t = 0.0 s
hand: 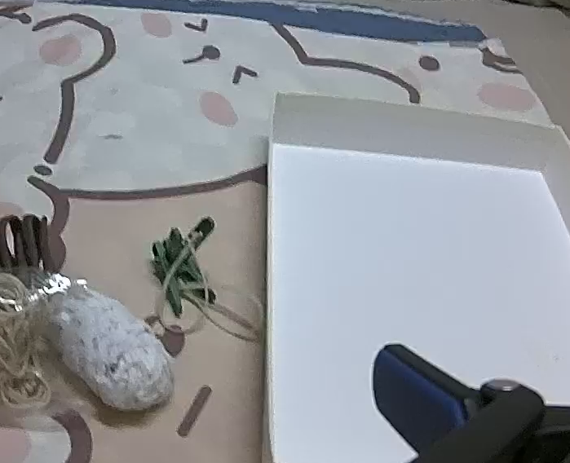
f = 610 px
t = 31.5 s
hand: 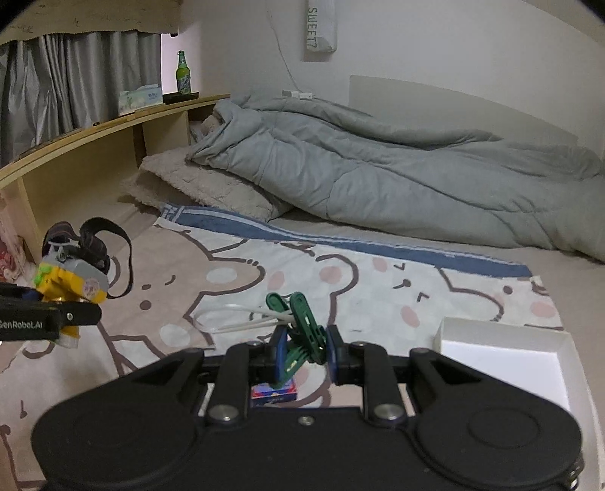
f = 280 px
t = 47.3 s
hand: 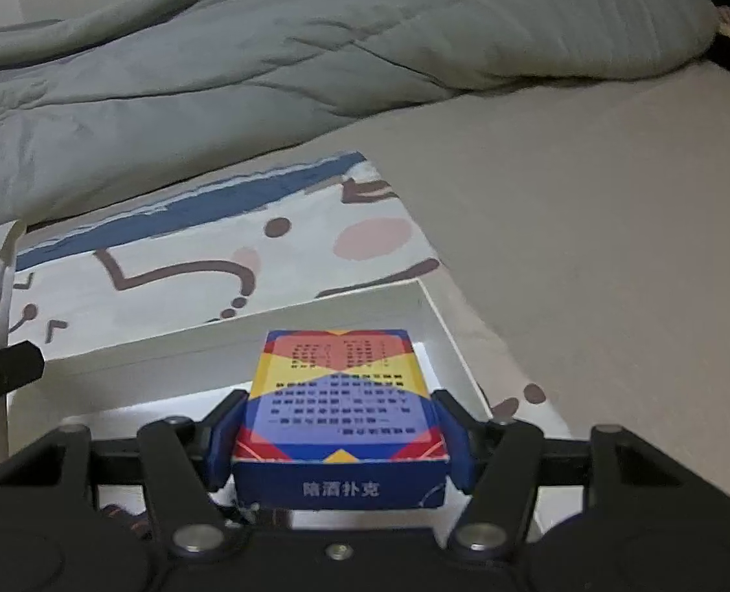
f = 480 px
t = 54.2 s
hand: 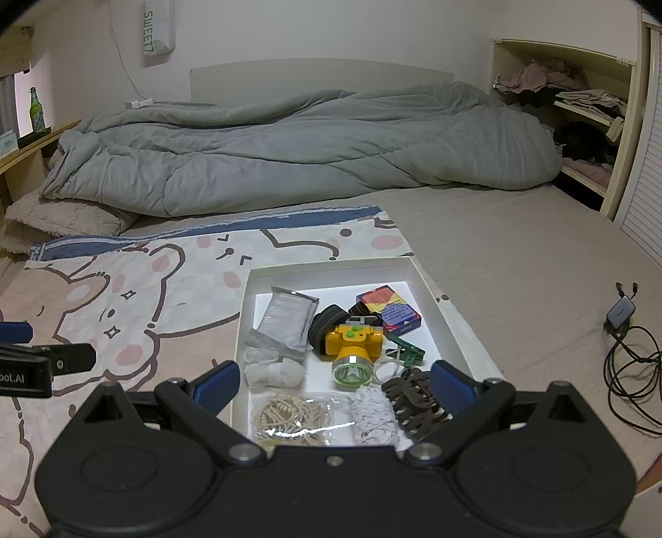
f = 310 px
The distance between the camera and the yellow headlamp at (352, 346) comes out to 14.5 in.
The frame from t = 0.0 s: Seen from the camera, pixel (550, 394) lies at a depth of 14.8 in.
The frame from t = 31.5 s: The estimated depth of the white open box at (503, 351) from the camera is 14.9 in.
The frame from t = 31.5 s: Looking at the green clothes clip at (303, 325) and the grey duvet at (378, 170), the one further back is the grey duvet.
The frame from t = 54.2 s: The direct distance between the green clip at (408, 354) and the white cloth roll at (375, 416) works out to 4.7 in.
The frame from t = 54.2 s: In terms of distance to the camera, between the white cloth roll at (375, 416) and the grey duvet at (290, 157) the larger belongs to the grey duvet.
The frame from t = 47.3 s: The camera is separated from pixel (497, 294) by 14.0 in.
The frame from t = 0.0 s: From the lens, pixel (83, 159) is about 18.4 in away.
